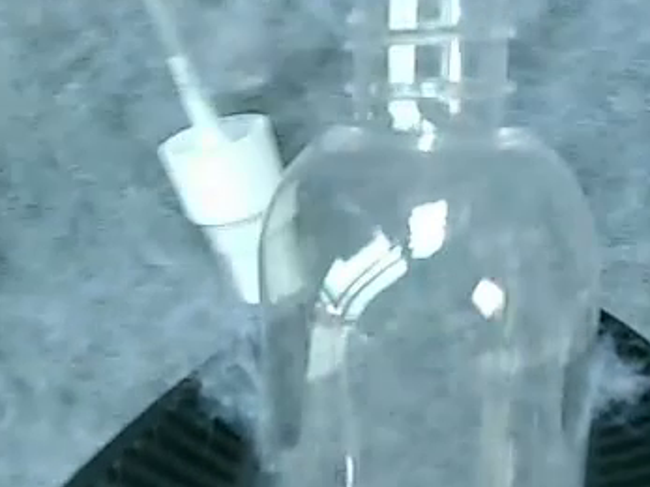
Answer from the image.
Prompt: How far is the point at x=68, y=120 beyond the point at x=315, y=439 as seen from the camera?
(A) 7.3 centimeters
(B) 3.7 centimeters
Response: (A) 7.3 centimeters

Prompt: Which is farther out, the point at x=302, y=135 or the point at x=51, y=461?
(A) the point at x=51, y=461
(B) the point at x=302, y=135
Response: (A) the point at x=51, y=461

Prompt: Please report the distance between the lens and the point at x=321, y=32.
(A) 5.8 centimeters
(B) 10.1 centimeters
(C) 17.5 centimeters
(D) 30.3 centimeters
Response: (C) 17.5 centimeters

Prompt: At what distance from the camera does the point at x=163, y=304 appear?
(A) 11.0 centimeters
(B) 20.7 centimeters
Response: (B) 20.7 centimeters

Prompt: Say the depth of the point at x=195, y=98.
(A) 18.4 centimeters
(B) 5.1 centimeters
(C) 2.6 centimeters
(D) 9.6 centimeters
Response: (A) 18.4 centimeters

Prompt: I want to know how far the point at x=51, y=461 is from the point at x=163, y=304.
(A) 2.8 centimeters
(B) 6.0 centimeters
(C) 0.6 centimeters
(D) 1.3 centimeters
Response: (B) 6.0 centimeters

